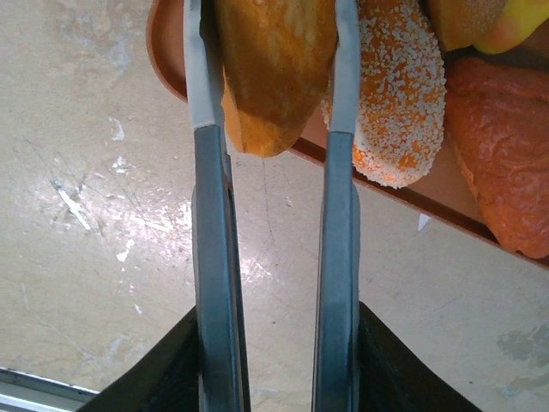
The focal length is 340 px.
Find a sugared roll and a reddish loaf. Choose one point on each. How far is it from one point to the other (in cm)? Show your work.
Sugared roll: at (395, 95), depth ≈ 15.7 cm
Reddish loaf: at (506, 146), depth ≈ 18.1 cm
Offset across the image ≈ 7.3 cm
Depth offset = 18.1 - 15.7 = 2.4 cm
Total distance = √(offset across the image² + depth offset²) = √(7.3² + 2.4²) = 7.7 cm
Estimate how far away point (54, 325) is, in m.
0.251
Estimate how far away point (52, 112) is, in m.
0.204
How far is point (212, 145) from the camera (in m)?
0.081
